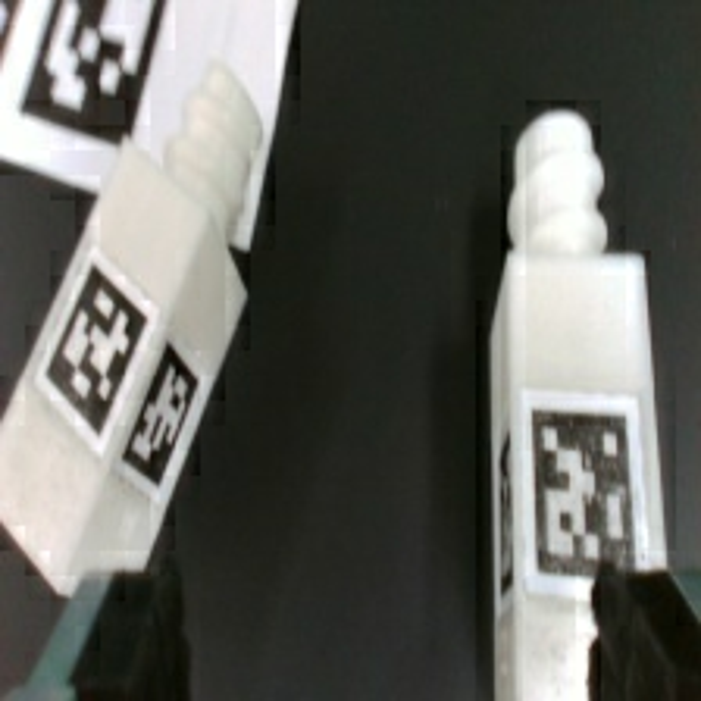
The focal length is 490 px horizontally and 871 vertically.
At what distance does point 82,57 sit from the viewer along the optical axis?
0.599 feet

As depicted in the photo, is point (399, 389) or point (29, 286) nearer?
point (399, 389)

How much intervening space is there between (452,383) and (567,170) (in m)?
0.044

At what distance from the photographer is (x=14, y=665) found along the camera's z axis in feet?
0.459

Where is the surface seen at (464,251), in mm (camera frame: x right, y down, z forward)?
(34, -16, 152)

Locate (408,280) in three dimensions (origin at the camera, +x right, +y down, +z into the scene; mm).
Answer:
(16, -11, 152)

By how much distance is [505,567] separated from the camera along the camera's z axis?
11.3 centimetres

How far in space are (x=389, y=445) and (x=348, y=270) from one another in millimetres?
34

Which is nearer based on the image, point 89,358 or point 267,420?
point 89,358

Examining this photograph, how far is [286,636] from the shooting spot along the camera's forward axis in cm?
13.3

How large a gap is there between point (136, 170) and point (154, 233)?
12 mm

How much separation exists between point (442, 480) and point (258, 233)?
73 mm

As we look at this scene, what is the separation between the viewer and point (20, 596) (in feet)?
0.472

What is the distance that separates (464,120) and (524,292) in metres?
0.058

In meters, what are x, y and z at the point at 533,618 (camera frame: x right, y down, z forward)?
(0.036, 0.031, 0.099)

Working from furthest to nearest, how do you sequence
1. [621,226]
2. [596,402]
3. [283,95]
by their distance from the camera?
[283,95]
[621,226]
[596,402]

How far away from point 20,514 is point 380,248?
103 millimetres

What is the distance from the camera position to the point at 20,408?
0.124 meters

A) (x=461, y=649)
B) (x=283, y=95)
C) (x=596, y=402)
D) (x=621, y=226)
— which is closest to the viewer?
(x=596, y=402)

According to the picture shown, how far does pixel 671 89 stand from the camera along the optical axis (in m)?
0.156

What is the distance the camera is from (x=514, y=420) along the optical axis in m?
0.108

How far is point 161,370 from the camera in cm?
12.8
